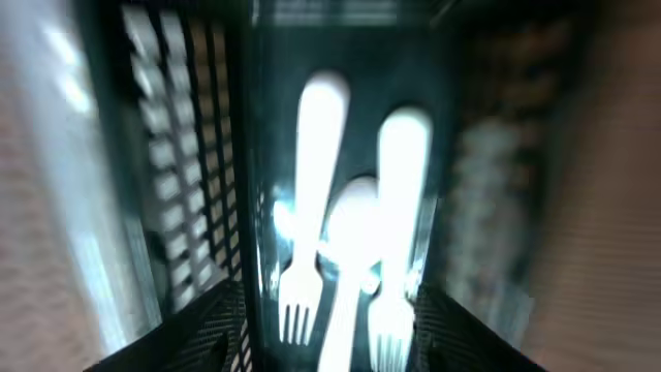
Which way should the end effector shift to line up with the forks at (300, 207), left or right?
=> Left
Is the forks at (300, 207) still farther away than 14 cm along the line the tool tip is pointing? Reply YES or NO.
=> NO
